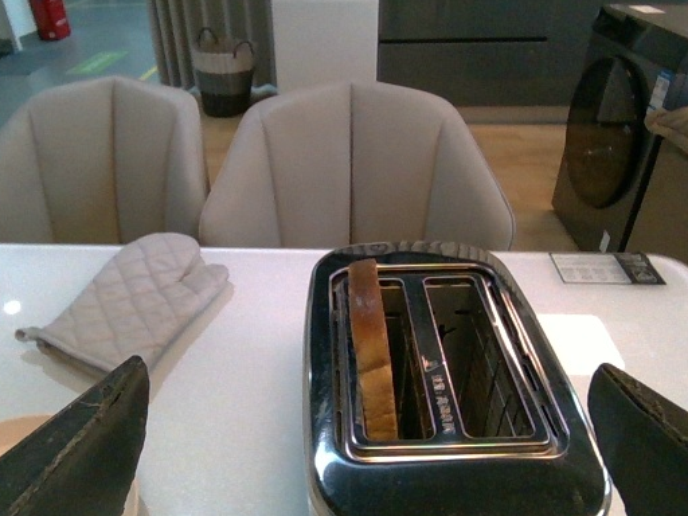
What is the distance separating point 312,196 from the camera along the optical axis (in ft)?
3.005

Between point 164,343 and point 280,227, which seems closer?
point 164,343

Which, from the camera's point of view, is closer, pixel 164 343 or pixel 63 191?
pixel 164 343

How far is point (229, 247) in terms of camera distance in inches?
31.43

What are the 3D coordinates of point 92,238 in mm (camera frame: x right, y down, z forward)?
(-493, -38, 1024)

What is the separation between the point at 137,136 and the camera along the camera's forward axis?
0.942m

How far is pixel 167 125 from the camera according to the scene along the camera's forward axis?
3.002 ft

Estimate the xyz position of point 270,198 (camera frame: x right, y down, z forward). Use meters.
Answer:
(-0.123, -0.100, 0.894)

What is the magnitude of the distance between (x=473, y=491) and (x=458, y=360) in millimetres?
180

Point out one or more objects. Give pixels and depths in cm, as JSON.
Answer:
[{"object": "bread", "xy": [372, 355], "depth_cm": 30.9}, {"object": "toaster", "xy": [453, 495], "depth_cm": 24.8}]

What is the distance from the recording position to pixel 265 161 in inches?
34.62

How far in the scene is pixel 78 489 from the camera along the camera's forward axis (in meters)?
0.074

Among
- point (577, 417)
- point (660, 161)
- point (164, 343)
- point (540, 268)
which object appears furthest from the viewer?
point (660, 161)

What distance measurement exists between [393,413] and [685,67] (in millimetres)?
1663

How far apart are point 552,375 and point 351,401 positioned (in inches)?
4.71

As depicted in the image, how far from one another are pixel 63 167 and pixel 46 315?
0.422 metres

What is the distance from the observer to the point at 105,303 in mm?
623

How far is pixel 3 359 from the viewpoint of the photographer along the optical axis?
585 mm
